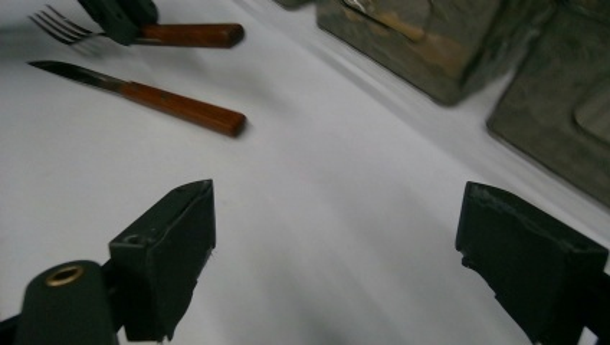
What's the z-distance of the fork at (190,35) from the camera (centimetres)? 18.5 cm
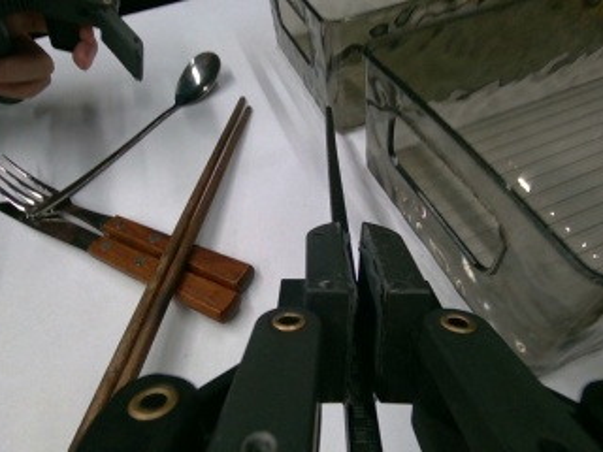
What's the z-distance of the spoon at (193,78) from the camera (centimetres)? 31.7 cm
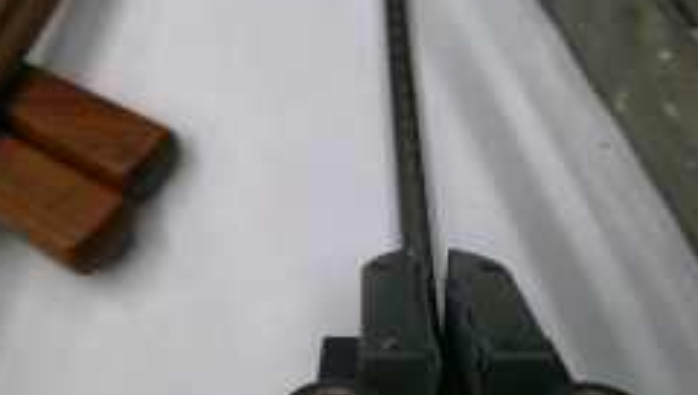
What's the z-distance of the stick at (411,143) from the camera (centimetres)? 13.1 cm
